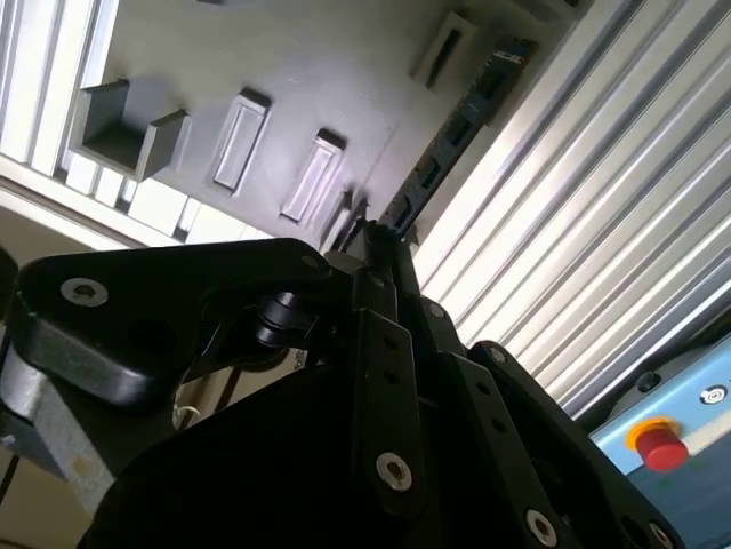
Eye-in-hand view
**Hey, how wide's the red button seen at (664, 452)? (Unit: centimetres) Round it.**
3 centimetres

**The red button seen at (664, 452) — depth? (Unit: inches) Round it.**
12 inches

